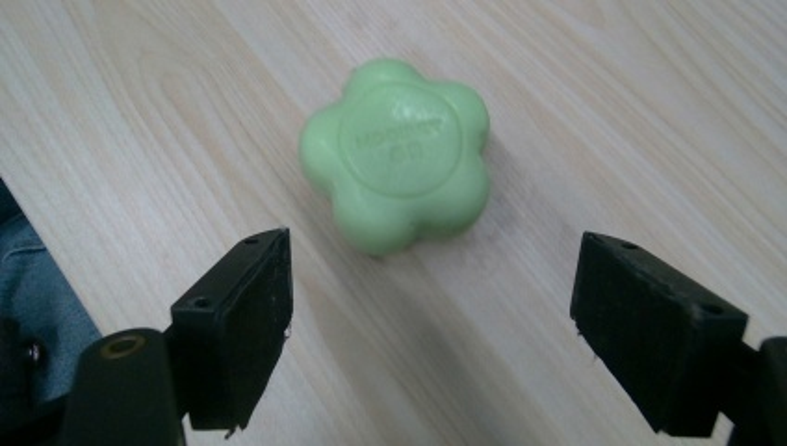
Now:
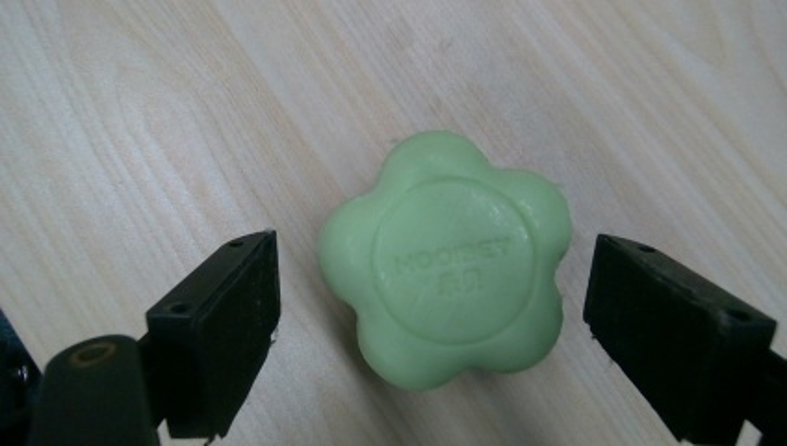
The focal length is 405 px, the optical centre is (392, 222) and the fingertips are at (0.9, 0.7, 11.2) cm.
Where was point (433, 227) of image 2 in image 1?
[383, 115]
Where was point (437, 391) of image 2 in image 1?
[406, 279]
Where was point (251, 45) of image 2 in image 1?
[244, 31]
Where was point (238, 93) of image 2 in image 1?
[234, 65]
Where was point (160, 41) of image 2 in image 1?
[173, 31]
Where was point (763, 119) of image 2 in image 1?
[640, 63]
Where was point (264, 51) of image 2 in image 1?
[254, 34]
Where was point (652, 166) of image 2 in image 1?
[561, 100]
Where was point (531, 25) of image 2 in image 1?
[457, 6]
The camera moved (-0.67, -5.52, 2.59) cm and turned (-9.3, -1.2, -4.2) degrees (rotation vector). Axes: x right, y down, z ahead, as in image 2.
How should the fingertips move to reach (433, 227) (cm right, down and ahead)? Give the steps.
Match in image 1: (383, 115)
Lens distortion: small
Without the rotation = (383, 115) rotated by (9.3, 1.2, 4.2) degrees = (402, 41)
Shift in y = 41 - 227 = -186 px
Pixels from centre = 41 - 222 = -181 px
Depth = (focal length * move down - pixels from centre * move ahead) / shift = (405 * (-5.52) - (-181) * 2.59) / (-186) = (-2235.6 - (-468.79)) / (-186) = -1766.81 / (-186) = 9.5 cm
Right of the camera = (x - centre x) * depth / focal length = (433 - 392) * 9.5 / 405 = 1.0 cm
Down from the camera = (y - centre y) * depth / focal length = (227 - 222) * 9.5 / 405 = 0.1 cm
From the fingertips = (right, down, depth) - fingertips = (1.0, 0.1, 9.5) - (0.9, 0.7, 11.2) = (0.1, -0.6, -1.7) cm
Between the fingers? maybe
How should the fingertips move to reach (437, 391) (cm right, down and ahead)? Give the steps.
Match in image 1: (406, 279)
Lens distortion: small
Without the rotation = (406, 279) rotated by (9.3, 1.2, 4.2) degrees = (413, 214)
Shift in y = 214 - 391 = -177 px
Pixels from centre = 214 - 222 = -8 px
Depth = (focal length * move down - pixels from centre * move ahead) / shift = (405 * (-5.52) - (-8) * 2.59) / (-177) = (-2235.6 - (-20.72)) / (-177) = -2214.88 / (-177) = 12.5 cm
Right of the camera = (x - centre x) * depth / focal length = (437 - 392) * 12.5 / 405 = 1.4 cm
Down from the camera = (y - centre y) * depth / focal length = (391 - 222) * 12.5 / 405 = 5.2 cm
From the fingertips = (right, down, depth) - fingertips = (1.4, 5.2, 12.5) - (0.9, 0.7, 11.2) = (0.5, 4.5, 1.3) cm
Between the fingers? no
